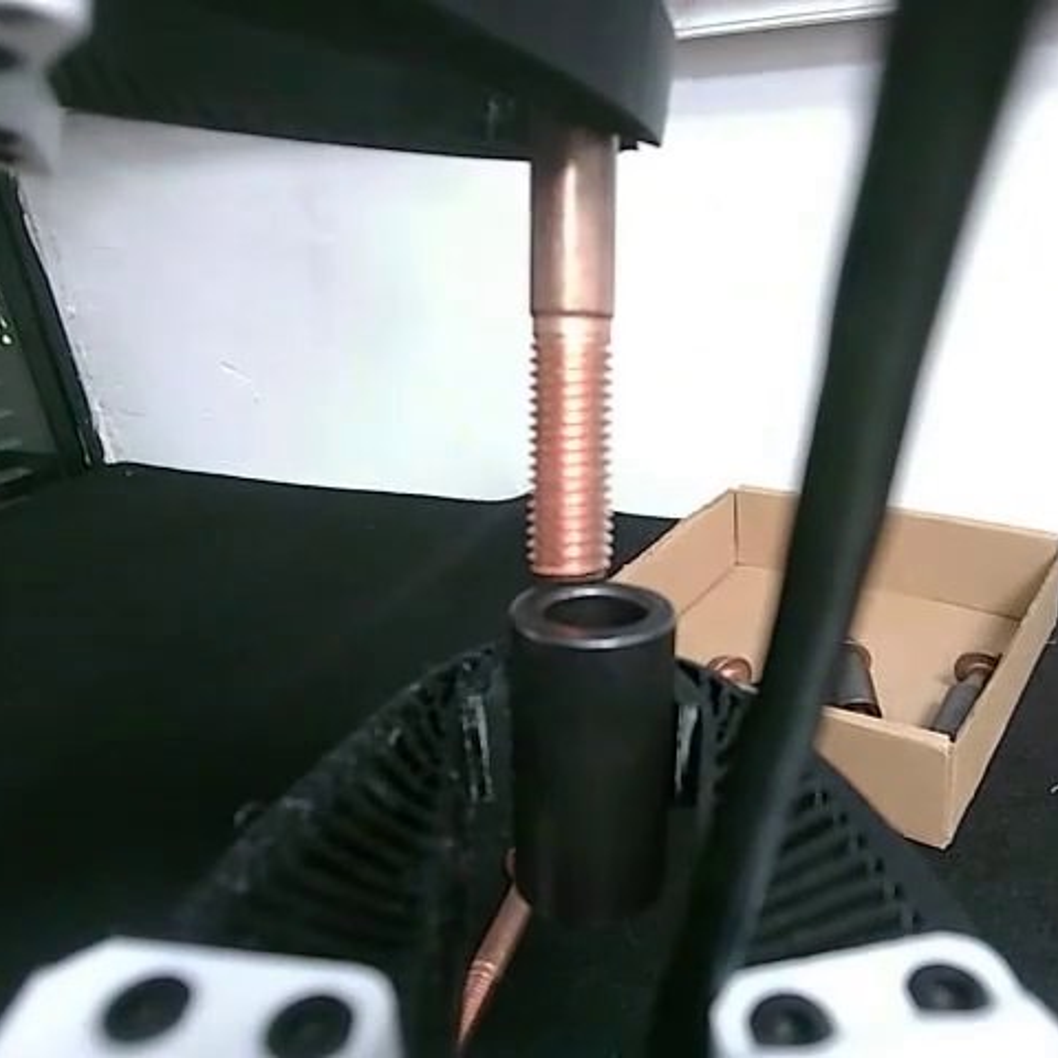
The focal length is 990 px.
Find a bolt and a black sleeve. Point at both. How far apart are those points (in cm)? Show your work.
Bolt: pixel (571, 422), depth ≈ 11.4 cm
Black sleeve: pixel (589, 796), depth ≈ 11.4 cm
Difference in the image plane ≈ 4.3 cm
Depth difference = 11.4 - 11.4 = 0.0 cm
Straight-line distance = √(difference in the image plane² + depth difference²) = √(4.3² + 0.0²) = 4.3 cm
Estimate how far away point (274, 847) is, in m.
0.088
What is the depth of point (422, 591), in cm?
50.0
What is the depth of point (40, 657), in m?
0.482
